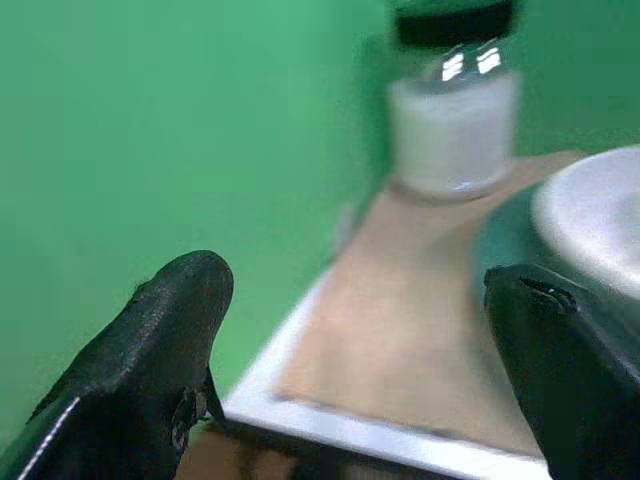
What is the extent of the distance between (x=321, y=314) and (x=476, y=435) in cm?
11.8

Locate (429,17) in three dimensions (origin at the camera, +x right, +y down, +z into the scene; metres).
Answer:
(0.072, -0.151, 0.274)

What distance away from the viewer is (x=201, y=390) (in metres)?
0.083

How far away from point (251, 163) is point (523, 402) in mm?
191

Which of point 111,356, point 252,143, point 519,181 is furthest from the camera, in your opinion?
point 519,181

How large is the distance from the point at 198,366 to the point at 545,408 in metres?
0.066

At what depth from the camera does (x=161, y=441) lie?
66 mm

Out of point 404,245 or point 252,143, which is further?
point 404,245

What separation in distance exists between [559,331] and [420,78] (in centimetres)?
27.2

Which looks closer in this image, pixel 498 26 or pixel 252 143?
pixel 252 143

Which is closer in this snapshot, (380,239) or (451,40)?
(451,40)

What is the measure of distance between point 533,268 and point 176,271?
0.243 feet

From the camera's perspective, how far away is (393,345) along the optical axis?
0.245 m

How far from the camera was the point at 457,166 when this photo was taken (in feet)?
1.092

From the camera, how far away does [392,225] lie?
0.339 m

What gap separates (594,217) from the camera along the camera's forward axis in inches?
9.54

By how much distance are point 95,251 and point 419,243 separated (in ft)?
0.738

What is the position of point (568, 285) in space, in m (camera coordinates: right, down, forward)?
(0.046, 0.008, 0.075)

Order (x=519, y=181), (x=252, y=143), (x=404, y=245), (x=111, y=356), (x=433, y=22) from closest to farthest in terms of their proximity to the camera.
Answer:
1. (x=111, y=356)
2. (x=252, y=143)
3. (x=433, y=22)
4. (x=404, y=245)
5. (x=519, y=181)

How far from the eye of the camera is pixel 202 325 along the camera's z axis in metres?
0.082

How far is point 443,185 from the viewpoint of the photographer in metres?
0.343

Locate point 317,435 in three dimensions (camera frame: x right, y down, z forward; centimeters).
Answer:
(-0.3, 10.2, 21.3)

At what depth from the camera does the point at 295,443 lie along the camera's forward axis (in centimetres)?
21.4
